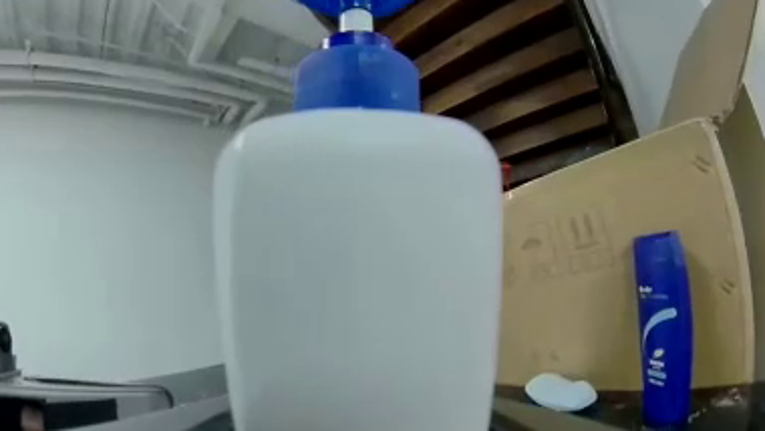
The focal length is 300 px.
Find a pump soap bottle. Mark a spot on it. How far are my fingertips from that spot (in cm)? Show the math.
Where the fingertips would meet: at (343, 386), depth ≈ 10.7 cm
Pump soap bottle: at (355, 208), depth ≈ 5.0 cm
Ahead = object depth − fingertip depth = 5.0 − 10.7 = -5.7 cm
Right of the fingertips ≈ 0.6 cm
Down from the fingertips ≈ -5.9 cm
Distance = √(ahead² + right² + down²) = √((-5.7)² + 0.6² + (-5.9)²) = 8.2 cm
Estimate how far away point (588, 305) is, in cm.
30.0
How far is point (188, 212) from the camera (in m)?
2.25
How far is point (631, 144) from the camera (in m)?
0.24
